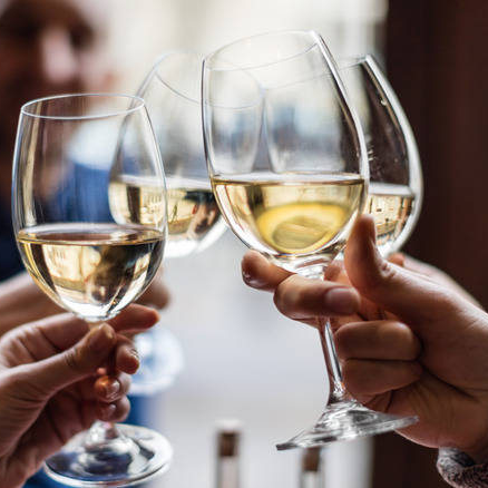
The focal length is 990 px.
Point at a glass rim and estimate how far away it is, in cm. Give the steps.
Location: (84, 116)
Edges: (20, 109), (145, 104)
Size in pixels = √((145 − 20)² + (109 − 104)²) = 125 px
Real size ≈ 6.6 cm
Distance = focal length × real size ÷ size in pixels = 990 × 6.6 ÷ 125 = 52.3 cm
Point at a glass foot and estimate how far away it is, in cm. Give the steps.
Location: (347, 426)
Edges: (276, 445), (417, 417)
Size in pixels = √((417 − 276)² + (445 − 417)²) = 144 px
Real size ≈ 7.1 cm
Distance = focal length × real size ÷ size in pixels = 990 × 7.1 ÷ 144 = 48.8 cm
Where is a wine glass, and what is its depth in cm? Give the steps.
Location: (292, 178)
Edges: (259, 38), (345, 439)
Size in pixels = √((345 − 259)² + (439 − 38)²) = 410 px
Real size ≈ 20.3 cm
Distance = focal length × real size ÷ size in pixels = 990 × 20.3 ÷ 410 = 49.0 cm
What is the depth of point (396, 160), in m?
0.576
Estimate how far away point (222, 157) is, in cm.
49.9
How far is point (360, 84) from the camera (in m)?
0.579
